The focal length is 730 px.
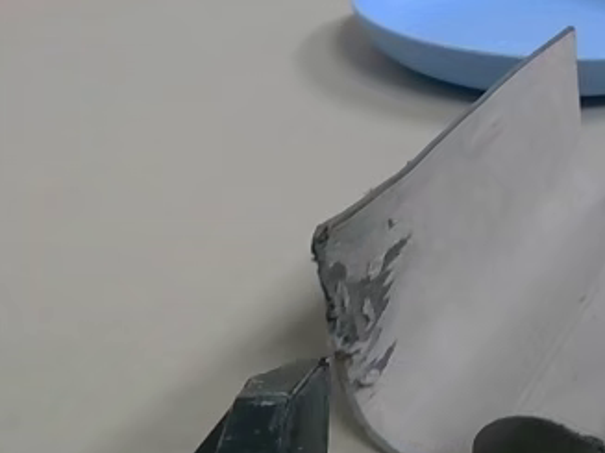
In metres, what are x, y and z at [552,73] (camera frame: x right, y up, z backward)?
(0.069, 0.043, -0.199)

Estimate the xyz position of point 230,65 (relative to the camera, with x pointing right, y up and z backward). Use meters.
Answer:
(-0.033, 0.075, -0.361)

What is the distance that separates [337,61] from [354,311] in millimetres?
247

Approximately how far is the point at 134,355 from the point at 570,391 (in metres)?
0.10

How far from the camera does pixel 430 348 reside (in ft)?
0.53

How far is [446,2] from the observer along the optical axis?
413 mm

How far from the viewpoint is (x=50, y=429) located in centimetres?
16.4

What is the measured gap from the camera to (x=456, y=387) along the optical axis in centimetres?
15.6

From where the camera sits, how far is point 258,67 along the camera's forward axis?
1.171 ft

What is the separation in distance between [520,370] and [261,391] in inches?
3.81

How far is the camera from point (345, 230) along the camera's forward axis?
11.8 cm

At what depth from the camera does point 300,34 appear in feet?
1.31

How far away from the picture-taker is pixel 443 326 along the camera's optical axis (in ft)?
0.54

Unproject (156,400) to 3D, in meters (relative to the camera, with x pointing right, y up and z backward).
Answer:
(-0.033, -0.040, -0.169)

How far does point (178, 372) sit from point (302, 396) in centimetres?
9.7

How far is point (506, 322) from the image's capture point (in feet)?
0.58
